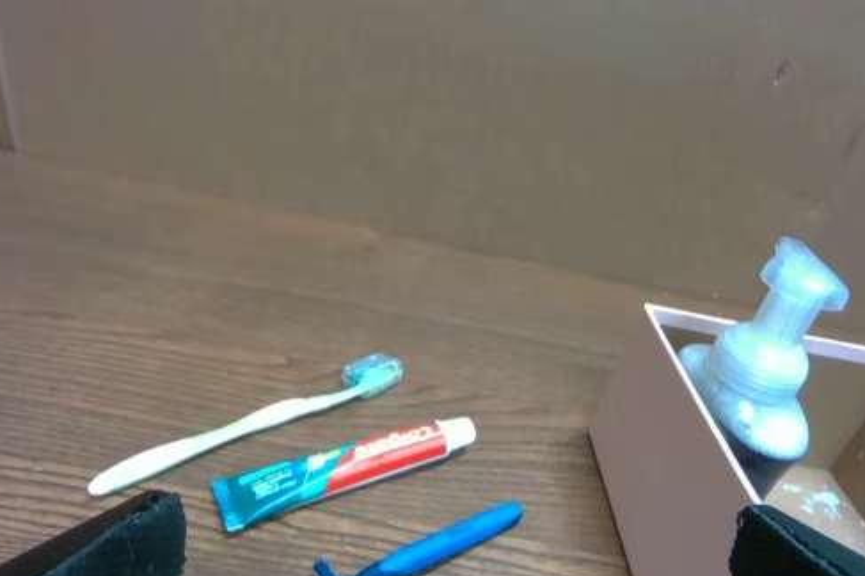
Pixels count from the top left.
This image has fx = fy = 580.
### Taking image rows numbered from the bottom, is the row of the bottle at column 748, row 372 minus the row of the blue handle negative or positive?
positive

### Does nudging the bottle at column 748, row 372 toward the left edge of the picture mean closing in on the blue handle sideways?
yes

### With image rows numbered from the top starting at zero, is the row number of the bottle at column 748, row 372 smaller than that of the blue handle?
yes

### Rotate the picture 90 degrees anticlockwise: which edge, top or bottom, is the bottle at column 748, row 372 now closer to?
top

